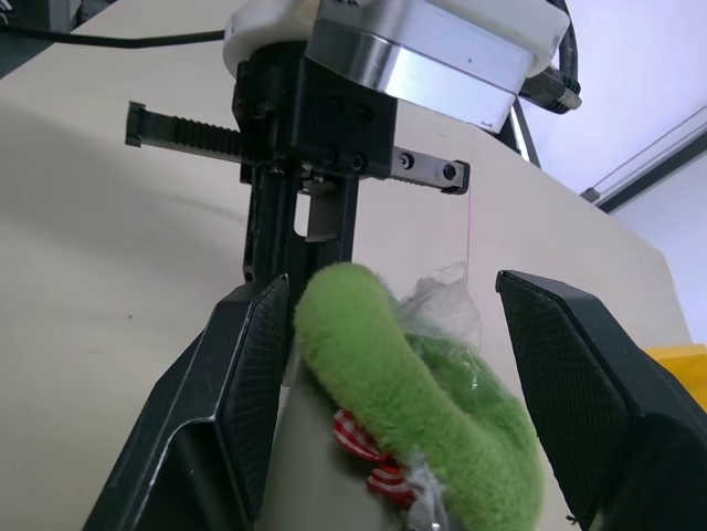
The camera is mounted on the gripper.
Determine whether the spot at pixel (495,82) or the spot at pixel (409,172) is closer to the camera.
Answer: Of the spot at pixel (495,82) and the spot at pixel (409,172), nearest the camera position is the spot at pixel (495,82).
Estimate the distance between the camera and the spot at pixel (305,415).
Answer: The spot at pixel (305,415) is at a depth of 0.092 m.
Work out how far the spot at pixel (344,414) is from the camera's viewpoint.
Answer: Looking through the camera, the spot at pixel (344,414) is about 0.088 m away.
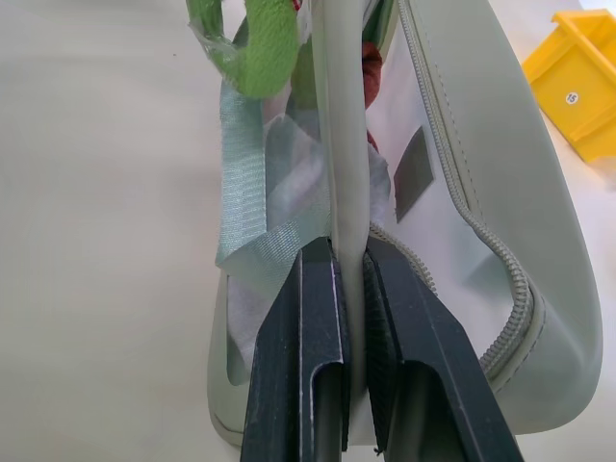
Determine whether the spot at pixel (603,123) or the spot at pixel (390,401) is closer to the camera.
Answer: Of the spot at pixel (603,123) and the spot at pixel (390,401), nearest the camera position is the spot at pixel (390,401).
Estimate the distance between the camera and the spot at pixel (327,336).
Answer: The spot at pixel (327,336) is at a depth of 0.062 m.
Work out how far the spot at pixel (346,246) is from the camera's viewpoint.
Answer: Looking through the camera, the spot at pixel (346,246) is about 0.079 m away.
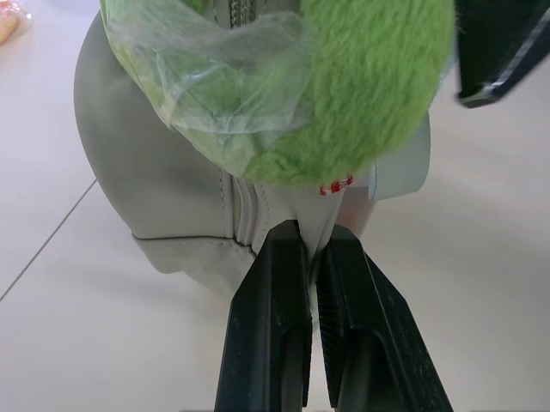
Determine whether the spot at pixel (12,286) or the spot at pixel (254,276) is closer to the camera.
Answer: Of the spot at pixel (12,286) and the spot at pixel (254,276), nearest the camera position is the spot at pixel (254,276).
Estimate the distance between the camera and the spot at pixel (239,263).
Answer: The spot at pixel (239,263) is at a depth of 0.143 m.
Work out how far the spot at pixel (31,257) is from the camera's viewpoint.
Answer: Looking through the camera, the spot at pixel (31,257) is about 0.237 m away.
